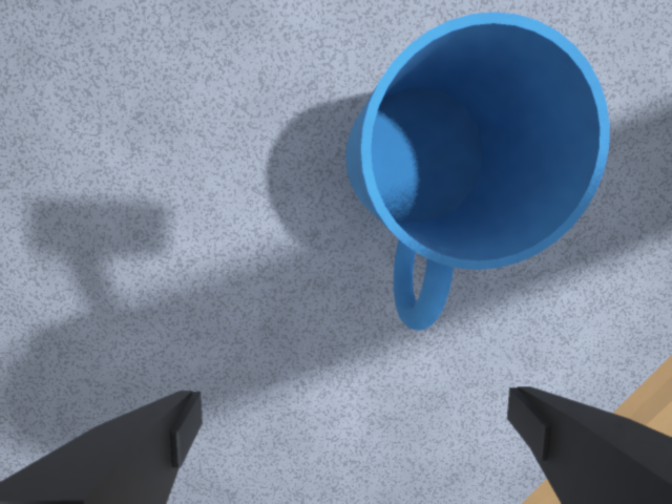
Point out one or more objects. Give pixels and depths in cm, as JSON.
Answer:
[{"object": "mug", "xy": [478, 150], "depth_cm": 22.6}]

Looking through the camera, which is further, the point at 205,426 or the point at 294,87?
the point at 205,426

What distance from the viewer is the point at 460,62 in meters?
0.17

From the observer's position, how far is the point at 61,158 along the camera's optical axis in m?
0.23

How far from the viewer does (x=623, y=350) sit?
255 millimetres

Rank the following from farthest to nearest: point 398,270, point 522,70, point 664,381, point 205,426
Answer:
point 664,381, point 205,426, point 398,270, point 522,70

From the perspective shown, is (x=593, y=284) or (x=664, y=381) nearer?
(x=593, y=284)

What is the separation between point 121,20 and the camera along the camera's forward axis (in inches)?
8.40

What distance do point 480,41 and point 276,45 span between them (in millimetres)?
117

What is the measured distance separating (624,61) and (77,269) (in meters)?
0.32

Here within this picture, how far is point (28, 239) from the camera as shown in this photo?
234 mm

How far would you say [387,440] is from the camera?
263 mm

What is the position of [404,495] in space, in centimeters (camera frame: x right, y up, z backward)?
(4.4, -15.6, -27.1)

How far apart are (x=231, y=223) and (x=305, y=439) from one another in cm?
14.0

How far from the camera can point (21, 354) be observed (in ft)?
0.81

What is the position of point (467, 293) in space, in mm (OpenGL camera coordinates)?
(77, -24, -246)

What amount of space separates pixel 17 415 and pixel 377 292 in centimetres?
22.8

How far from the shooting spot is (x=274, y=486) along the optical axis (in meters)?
0.27
